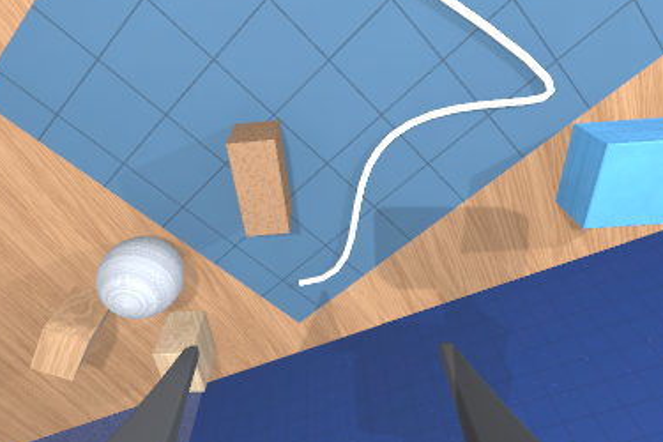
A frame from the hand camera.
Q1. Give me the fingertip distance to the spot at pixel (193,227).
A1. 22.0 cm

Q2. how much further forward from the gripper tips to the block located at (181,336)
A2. 14.8 cm

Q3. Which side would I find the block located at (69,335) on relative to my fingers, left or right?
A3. Left

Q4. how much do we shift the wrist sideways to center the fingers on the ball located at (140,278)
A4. Left: 11.3 cm

